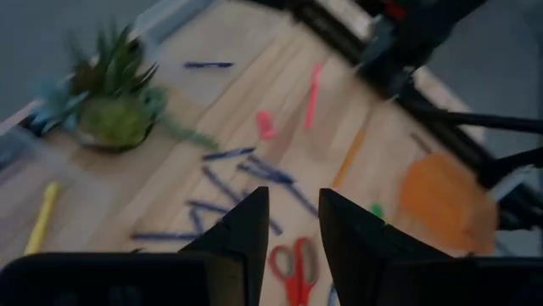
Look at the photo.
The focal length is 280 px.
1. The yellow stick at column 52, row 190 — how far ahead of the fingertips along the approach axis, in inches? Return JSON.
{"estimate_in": 7.4}
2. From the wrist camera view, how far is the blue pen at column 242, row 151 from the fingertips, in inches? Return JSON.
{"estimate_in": 13.3}
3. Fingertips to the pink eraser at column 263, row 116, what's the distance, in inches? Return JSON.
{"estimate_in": 15.0}
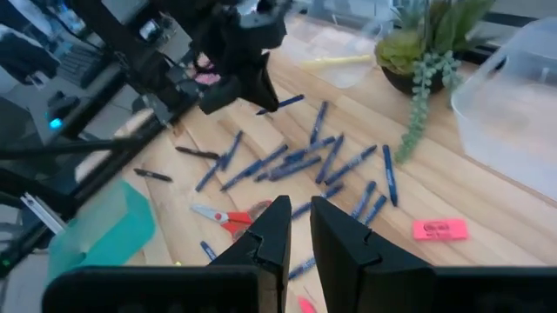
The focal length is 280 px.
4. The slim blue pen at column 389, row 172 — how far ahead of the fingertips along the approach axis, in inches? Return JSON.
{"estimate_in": 9.1}
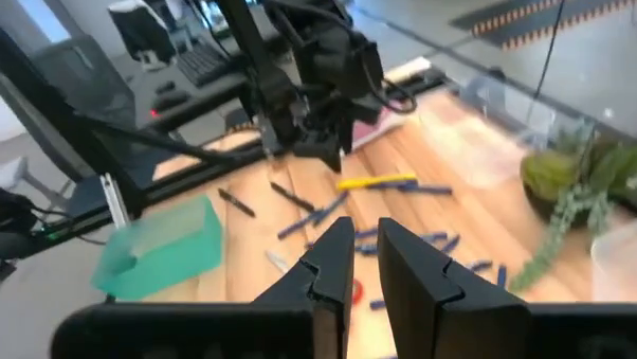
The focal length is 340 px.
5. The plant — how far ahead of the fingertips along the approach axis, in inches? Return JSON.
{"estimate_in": 10.3}
